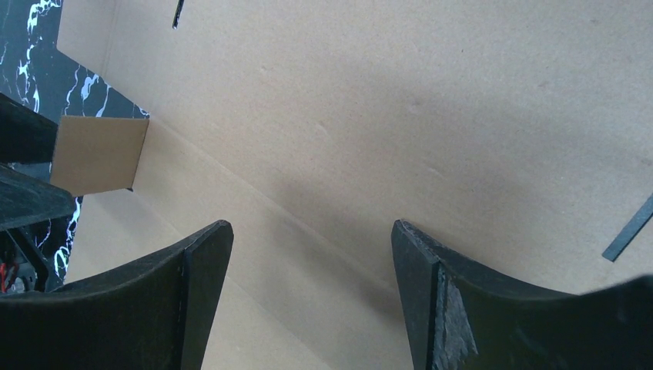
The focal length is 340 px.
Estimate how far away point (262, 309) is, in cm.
19.7
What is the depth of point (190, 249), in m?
0.105
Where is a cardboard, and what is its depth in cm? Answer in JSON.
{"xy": [98, 146], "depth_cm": 21.0}
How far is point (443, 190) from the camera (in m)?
0.143
